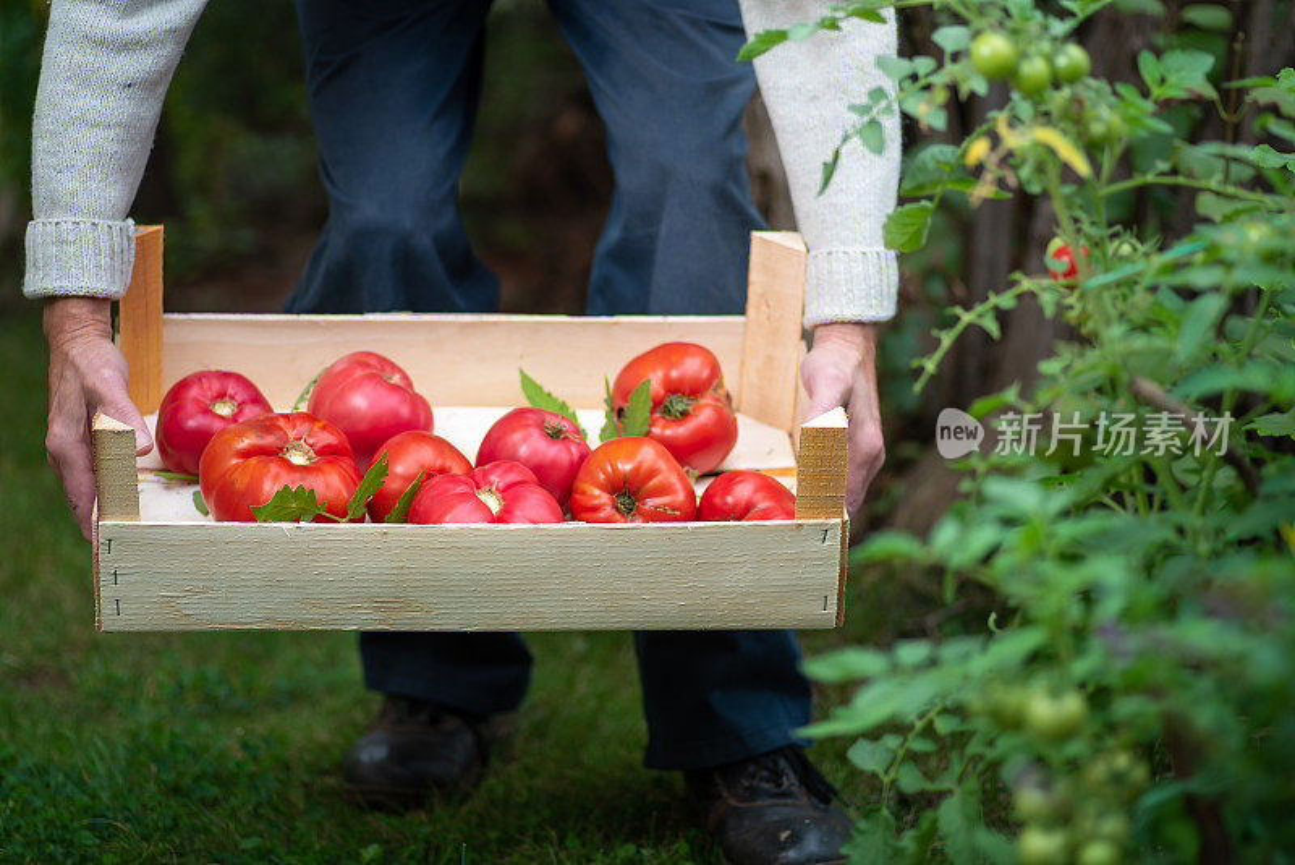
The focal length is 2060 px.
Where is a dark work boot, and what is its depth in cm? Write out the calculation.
Position in the image: (416, 755)
Edges: (342, 775), (491, 734)
Span in pixels = √((491 − 342)² + (775 − 734)²) = 155 px
Real span ≈ 12.8 cm
Distance from the camera = focal length × real span ÷ span in pixels = 2060 × 12.8 ÷ 155 = 170.1 cm
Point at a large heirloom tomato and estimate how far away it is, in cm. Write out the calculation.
Position in the image: (275, 465)
Edges: (198, 473), (352, 457)
Span in pixels = √((352 − 198)² + (473 − 457)²) = 155 px
Real span ≈ 10.1 cm
Distance from the camera = focal length × real span ÷ span in pixels = 2060 × 10.1 ÷ 155 = 134.2 cm
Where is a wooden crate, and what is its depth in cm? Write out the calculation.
Position in the image: (470, 558)
Edges: (101, 486), (839, 473)
Span in pixels = √((839 − 101)² + (486 − 473)²) = 738 px
Real span ≈ 45.5 cm
Distance from the camera = focal length × real span ÷ span in pixels = 2060 × 45.5 ÷ 738 = 127.0 cm
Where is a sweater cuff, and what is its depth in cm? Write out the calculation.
Position in the image: (78, 258)
Edges: (28, 261), (133, 253)
Span in pixels = √((133 − 28)² + (261 − 253)²) = 105 px
Real span ≈ 7.2 cm
Distance from the camera = focal length × real span ÷ span in pixels = 2060 × 7.2 ÷ 105 = 141.3 cm
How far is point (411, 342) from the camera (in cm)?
160.3
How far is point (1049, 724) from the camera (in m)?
0.895
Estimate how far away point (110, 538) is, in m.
1.249
